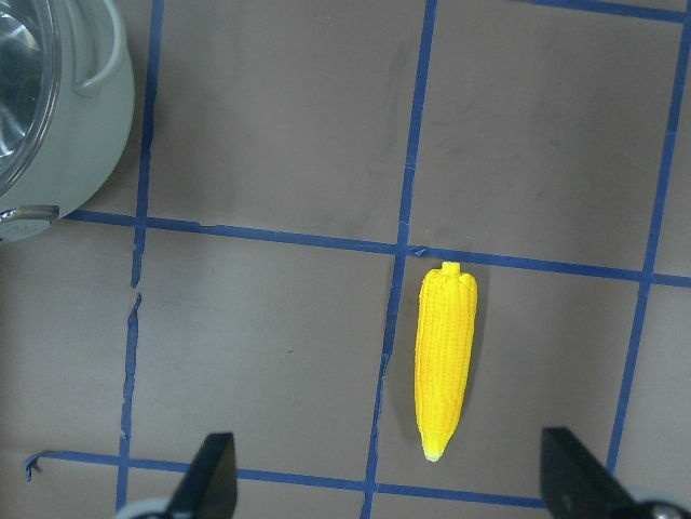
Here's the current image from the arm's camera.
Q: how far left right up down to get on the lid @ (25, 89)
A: 27.8 cm to the left / 17.2 cm up
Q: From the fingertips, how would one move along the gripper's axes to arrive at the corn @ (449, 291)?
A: 7.3 cm to the right / 0.4 cm up / 27.0 cm forward
